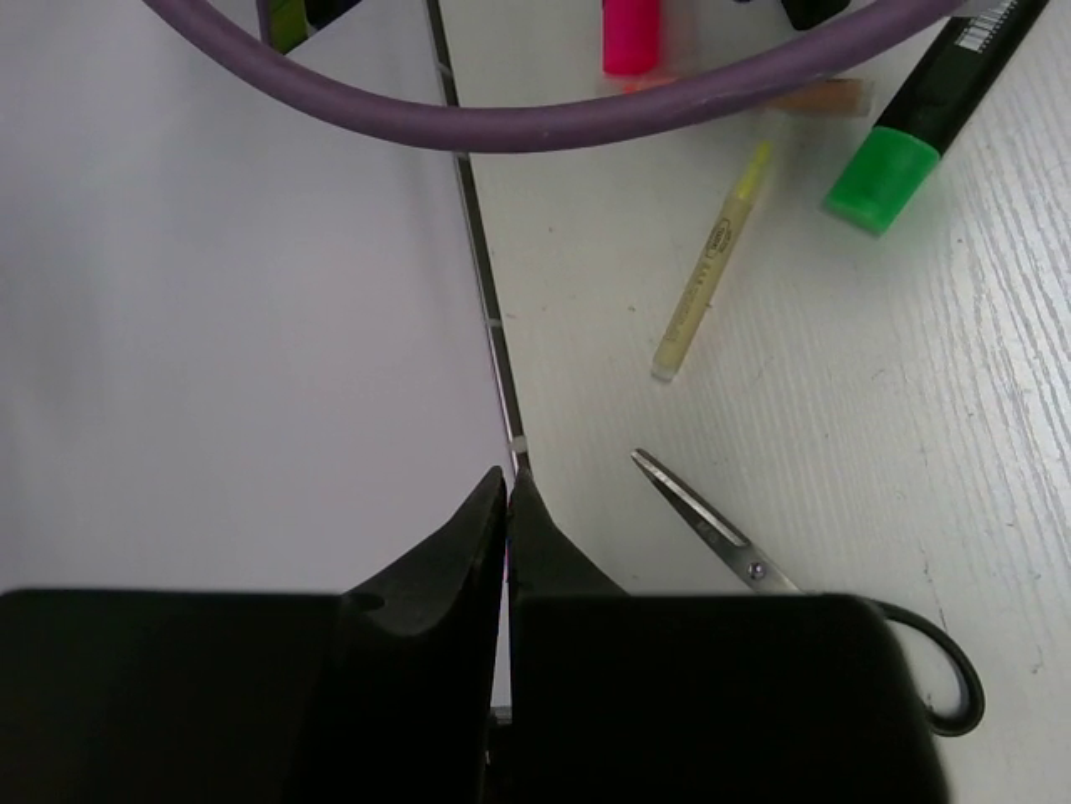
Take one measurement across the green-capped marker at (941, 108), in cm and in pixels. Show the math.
Real size ≈ 2.7 cm
Endpoints: (904, 82), (965, 124)
Size in pixels = √((965 - 904)² + (124 - 82)²) = 74 px
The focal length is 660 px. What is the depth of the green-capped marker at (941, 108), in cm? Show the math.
Depth = focal length × real size / size in pixels = 660 × 2.7 / 74 = 24.1 cm
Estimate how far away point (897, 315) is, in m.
0.251
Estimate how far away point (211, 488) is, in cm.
43.3
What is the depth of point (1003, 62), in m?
0.232
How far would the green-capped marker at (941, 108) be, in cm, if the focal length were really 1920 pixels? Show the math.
Depth = focal length × real size / size in pixels = 1920 × 2.7 / 74 = 70.1 cm
